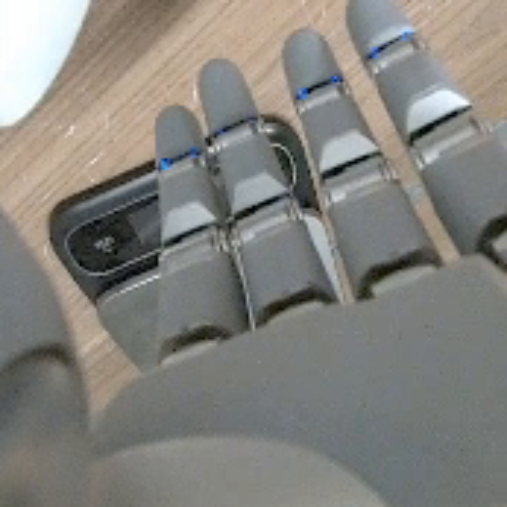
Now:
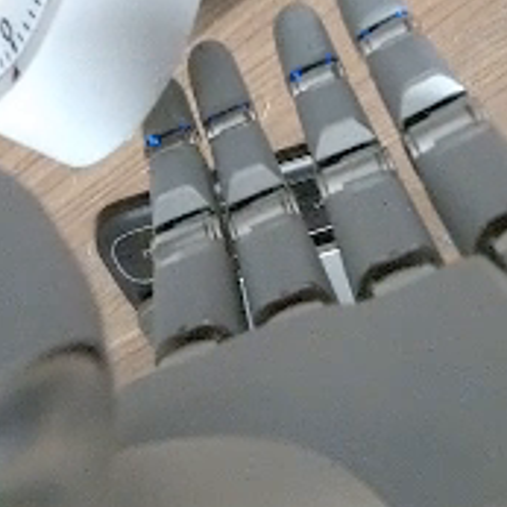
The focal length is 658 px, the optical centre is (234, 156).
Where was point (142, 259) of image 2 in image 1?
[94, 249]
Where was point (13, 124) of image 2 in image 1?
out of view
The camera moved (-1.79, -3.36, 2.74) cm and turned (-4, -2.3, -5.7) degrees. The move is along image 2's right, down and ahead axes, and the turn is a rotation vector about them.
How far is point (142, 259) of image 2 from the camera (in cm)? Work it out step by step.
Same point in image 1: (94, 249)
Lens distortion: small, but non-square pixels can throw off triangulation
Depth ≈ 33.8 cm
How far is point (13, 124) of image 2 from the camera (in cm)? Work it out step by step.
Same point in image 1: out of view, so can't triangulate
Depth ≈ 16.1 cm
